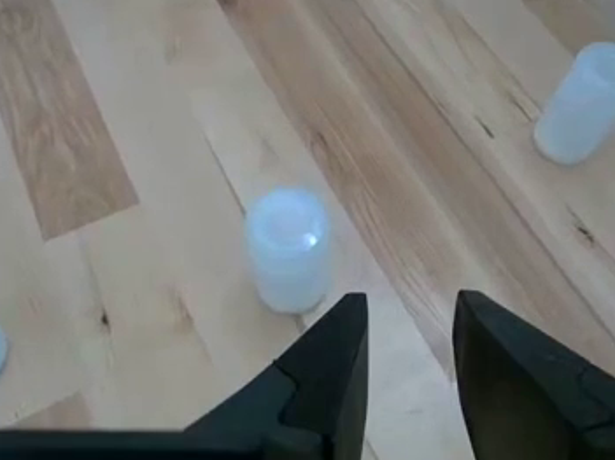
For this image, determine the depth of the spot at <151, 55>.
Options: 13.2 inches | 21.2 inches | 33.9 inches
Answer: 13.2 inches
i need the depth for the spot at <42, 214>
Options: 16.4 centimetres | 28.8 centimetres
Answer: 28.8 centimetres
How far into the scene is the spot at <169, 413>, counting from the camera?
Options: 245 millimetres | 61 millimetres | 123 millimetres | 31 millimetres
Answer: 245 millimetres
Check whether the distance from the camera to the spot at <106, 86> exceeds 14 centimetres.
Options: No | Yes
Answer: Yes
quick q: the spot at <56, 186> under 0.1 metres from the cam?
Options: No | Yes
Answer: No
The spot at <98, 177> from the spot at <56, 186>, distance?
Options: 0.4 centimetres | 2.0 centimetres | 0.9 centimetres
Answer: 2.0 centimetres
